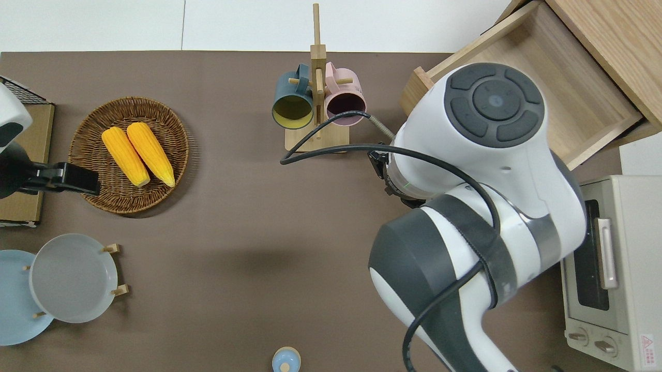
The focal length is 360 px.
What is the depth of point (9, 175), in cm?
39.2
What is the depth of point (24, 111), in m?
0.357
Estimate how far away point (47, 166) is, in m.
0.455
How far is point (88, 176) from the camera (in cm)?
47.8
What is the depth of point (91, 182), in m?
0.478
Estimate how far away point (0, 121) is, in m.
0.344
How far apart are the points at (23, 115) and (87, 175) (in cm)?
13.6
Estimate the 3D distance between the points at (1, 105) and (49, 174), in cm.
10.6
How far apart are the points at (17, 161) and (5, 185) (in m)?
0.028
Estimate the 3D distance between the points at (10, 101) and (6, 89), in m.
0.020
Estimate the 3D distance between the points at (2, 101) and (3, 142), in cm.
4.0
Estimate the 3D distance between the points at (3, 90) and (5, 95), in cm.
0.9
